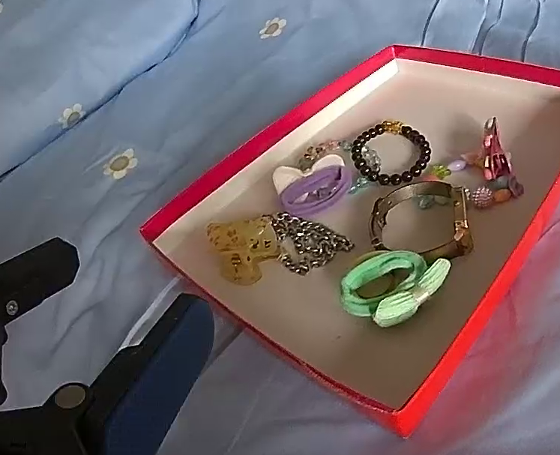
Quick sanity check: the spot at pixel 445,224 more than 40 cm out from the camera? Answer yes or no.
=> no
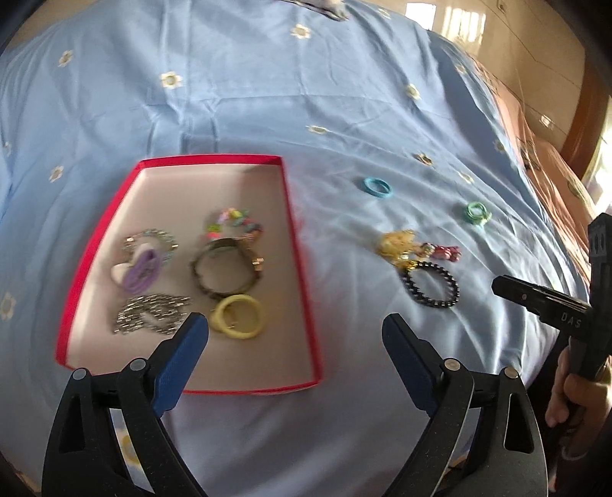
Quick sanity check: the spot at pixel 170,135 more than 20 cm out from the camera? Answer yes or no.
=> yes
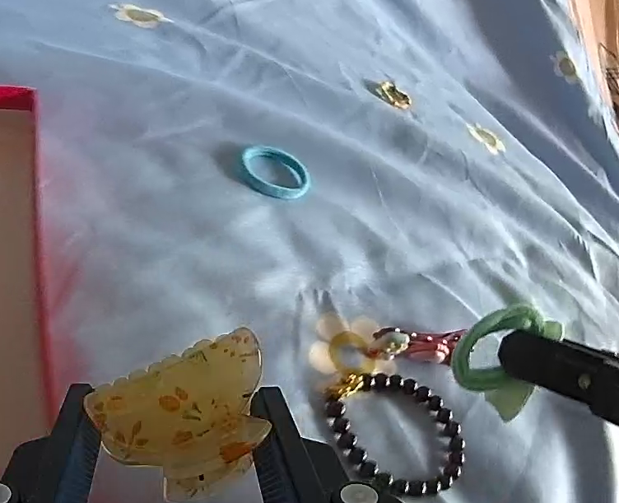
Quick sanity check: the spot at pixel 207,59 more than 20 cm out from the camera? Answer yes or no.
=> yes
